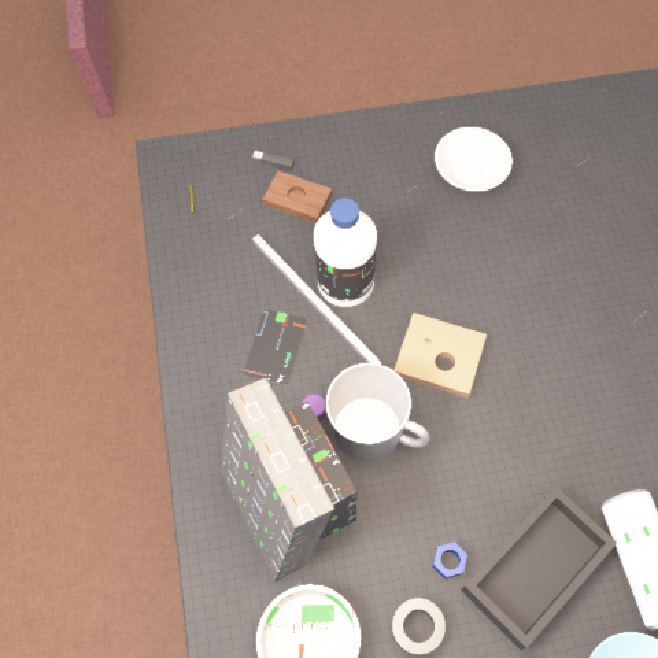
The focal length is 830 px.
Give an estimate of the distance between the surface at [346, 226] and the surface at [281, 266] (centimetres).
16.3 cm
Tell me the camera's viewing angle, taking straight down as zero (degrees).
24°
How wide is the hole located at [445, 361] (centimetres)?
2.4 cm
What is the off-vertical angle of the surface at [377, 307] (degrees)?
90°
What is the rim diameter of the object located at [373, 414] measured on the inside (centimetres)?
8.4 cm
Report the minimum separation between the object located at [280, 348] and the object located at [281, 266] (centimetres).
1.8 cm
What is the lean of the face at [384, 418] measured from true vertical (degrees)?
90°
